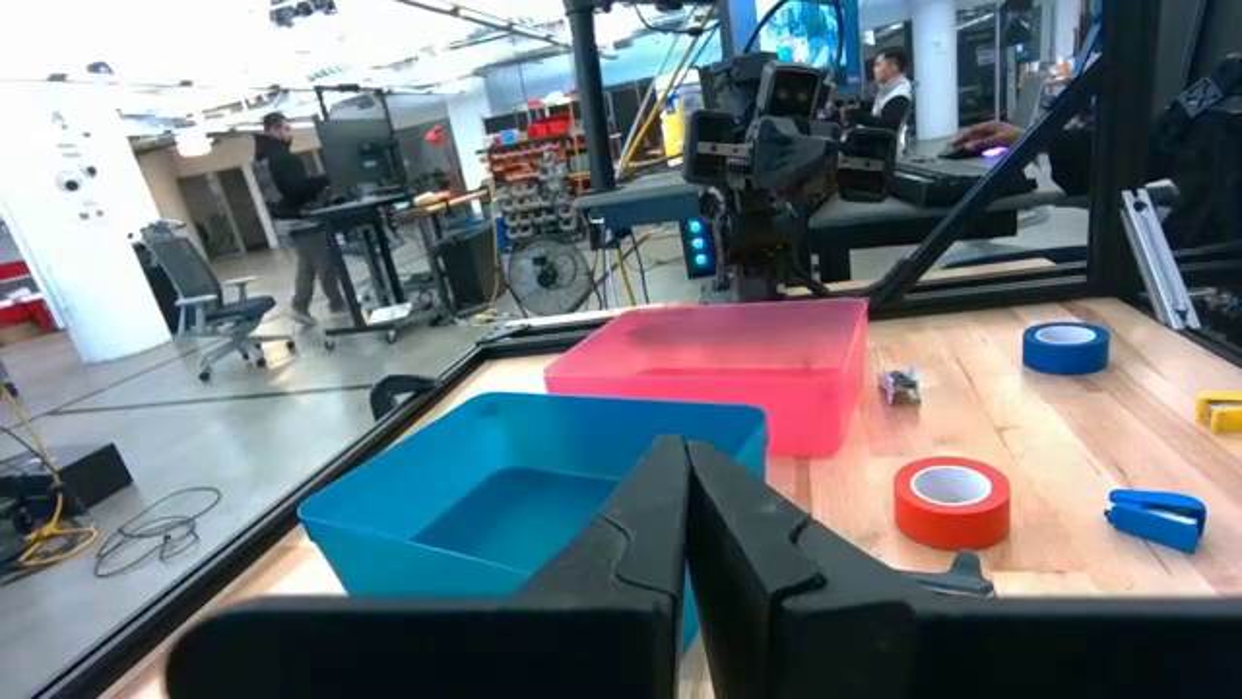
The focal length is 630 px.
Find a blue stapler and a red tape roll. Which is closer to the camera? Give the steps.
Blue stapler: at (1161, 517), depth ≈ 31.9 cm
Red tape roll: at (951, 492), depth ≈ 37.0 cm
Compare the depths: 31.9 < 37.0
Answer: blue stapler
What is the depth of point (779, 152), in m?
0.517
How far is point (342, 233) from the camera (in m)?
4.266
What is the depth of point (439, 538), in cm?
45.1
